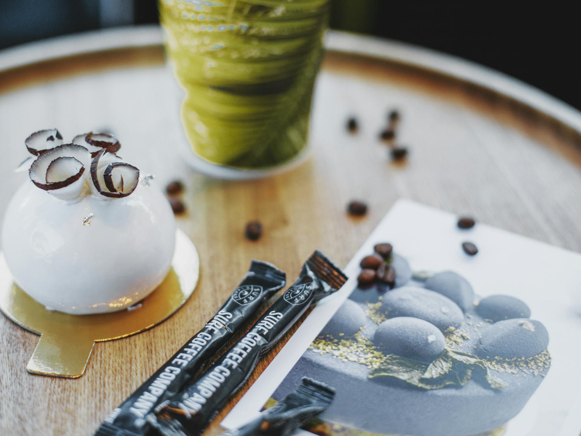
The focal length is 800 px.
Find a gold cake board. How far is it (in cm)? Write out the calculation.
Position in the image: (94, 328)
Edges: (23, 328), (196, 287)
Size in the image = √((196 − 23)² + (328 − 287)²) = 178 px
True size ≈ 7.3 cm
Distance from the camera = focal length × true size / size in the image = 800 × 7.3 / 178 = 32.8 cm
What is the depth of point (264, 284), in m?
0.344
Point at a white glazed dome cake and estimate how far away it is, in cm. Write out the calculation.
Position in the image: (87, 226)
Edges: (46, 131), (119, 309)
Size in the image = √((119 − 46)² + (309 − 131)²) = 192 px
True size ≈ 7.5 cm
Distance from the camera = focal length × true size / size in the image = 800 × 7.5 / 192 = 31.2 cm
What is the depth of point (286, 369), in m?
0.313
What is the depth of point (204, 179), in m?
0.426
